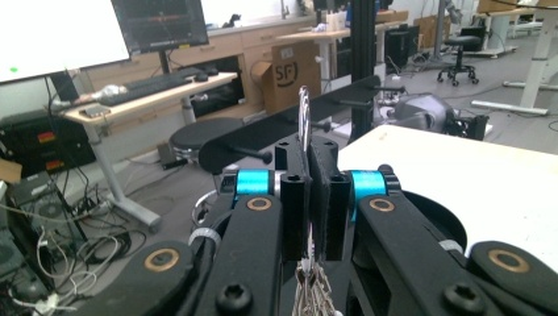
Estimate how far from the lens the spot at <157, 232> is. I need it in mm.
Its depth is about 1422 millimetres.

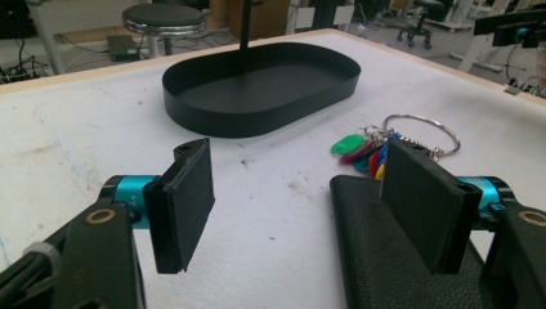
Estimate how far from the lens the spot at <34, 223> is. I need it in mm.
Its depth is about 186 millimetres.

